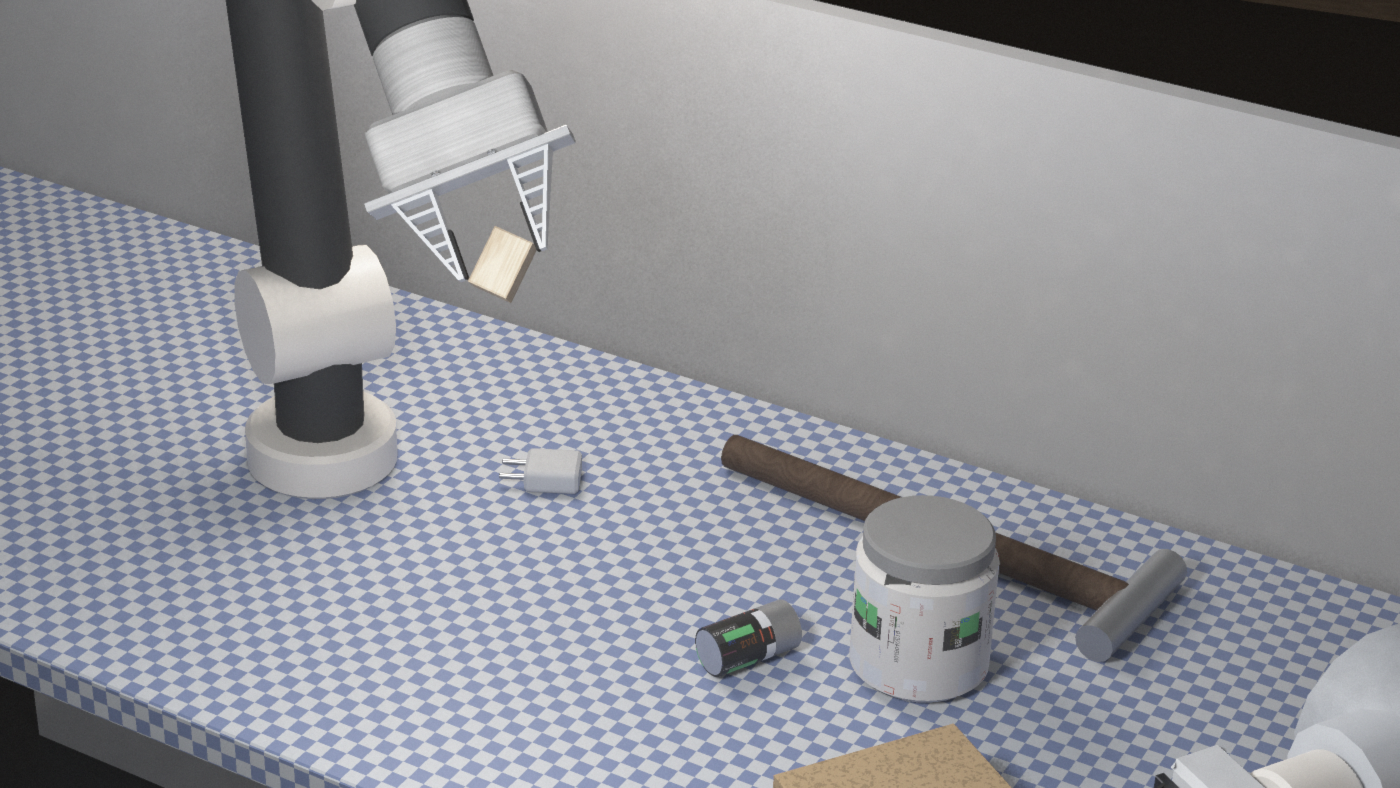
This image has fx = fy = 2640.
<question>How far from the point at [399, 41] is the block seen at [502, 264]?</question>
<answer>about 0.5 ft</answer>
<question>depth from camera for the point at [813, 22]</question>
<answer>about 6.8 ft</answer>
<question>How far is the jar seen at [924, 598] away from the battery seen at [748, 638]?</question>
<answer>about 0.4 ft</answer>
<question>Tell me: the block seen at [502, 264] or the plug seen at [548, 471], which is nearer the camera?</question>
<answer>the block</answer>
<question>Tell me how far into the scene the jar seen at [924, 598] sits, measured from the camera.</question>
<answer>about 5.3 ft</answer>
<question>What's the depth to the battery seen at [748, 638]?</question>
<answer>about 5.5 ft</answer>
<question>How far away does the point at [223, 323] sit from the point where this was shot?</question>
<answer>about 6.8 ft</answer>
